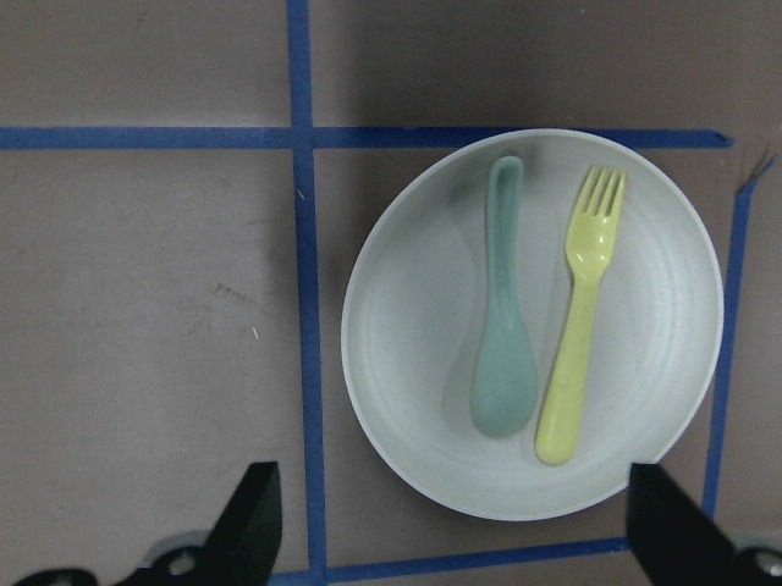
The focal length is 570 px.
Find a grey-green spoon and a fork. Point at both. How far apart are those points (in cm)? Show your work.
Grey-green spoon: at (504, 396), depth ≈ 31.6 cm
Fork: at (590, 241), depth ≈ 29.4 cm
Gap across the image ≈ 9.3 cm
Depth gap = 31.6 - 29.4 = 2.2 cm
Total distance = √(gap across the image² + depth gap²) = √(9.3² + 2.2²) = 9.6 cm
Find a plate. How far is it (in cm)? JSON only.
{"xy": [417, 289], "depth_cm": 30.0}
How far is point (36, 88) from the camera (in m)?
0.254
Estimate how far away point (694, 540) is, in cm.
10.7
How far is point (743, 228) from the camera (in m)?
0.324
